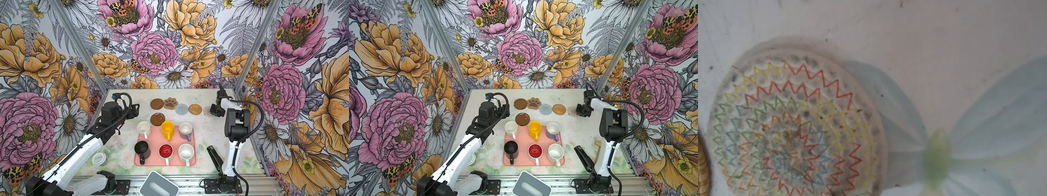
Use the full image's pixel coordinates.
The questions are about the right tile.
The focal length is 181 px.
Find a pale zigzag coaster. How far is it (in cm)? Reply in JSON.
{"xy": [792, 136], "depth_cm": 10.2}
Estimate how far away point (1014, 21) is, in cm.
7.9
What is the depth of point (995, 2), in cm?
7.9
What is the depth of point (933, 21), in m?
0.08
